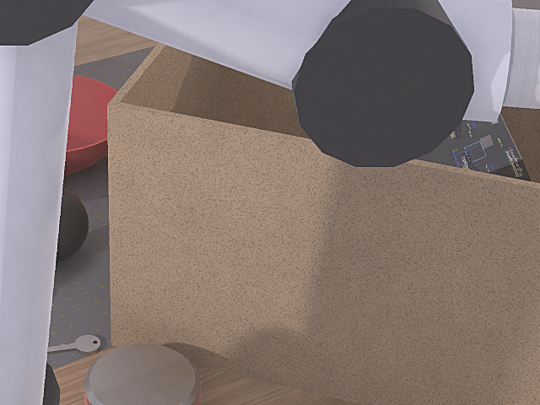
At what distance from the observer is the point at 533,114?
3.266 feet

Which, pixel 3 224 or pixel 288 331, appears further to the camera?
pixel 288 331

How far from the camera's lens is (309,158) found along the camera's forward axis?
77.8cm

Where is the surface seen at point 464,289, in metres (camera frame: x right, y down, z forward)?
(0.136, 0.061, 0.802)

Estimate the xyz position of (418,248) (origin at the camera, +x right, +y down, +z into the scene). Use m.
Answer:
(0.103, 0.032, 0.793)

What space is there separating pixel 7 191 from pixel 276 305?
1.160 feet

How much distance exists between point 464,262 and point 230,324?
0.19 meters

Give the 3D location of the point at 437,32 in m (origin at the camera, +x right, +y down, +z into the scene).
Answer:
(0.081, -0.082, 0.555)

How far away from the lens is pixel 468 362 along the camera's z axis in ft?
2.74

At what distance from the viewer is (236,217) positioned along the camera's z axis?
820 millimetres

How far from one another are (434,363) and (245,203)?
0.18 metres

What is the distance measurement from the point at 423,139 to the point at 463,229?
0.20 m

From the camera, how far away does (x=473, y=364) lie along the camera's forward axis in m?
0.83

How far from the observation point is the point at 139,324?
901mm

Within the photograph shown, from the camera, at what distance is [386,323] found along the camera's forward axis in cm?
83.6

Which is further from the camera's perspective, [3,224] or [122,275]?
[122,275]

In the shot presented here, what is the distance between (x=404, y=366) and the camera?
0.85 meters

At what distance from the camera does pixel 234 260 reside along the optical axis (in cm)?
84.2

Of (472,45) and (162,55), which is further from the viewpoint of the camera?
(162,55)

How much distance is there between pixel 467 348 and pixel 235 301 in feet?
0.57

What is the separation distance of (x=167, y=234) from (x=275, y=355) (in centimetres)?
12.8
